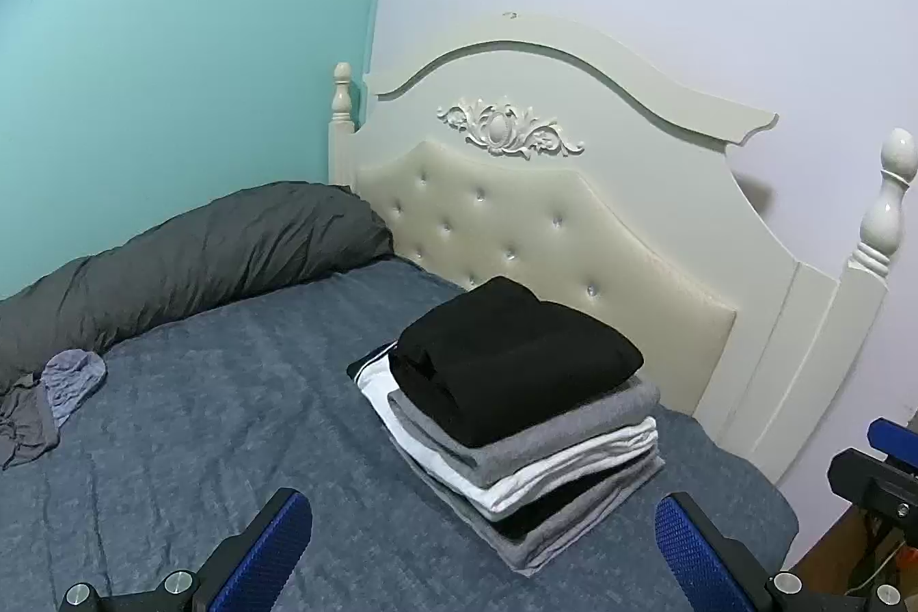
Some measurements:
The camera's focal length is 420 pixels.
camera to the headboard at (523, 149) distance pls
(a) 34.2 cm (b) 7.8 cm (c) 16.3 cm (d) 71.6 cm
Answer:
(d) 71.6 cm
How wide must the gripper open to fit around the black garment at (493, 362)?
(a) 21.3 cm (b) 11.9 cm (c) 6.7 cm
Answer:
(a) 21.3 cm
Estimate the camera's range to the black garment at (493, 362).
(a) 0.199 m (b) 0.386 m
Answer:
(b) 0.386 m
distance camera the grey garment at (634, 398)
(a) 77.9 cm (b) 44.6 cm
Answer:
(b) 44.6 cm
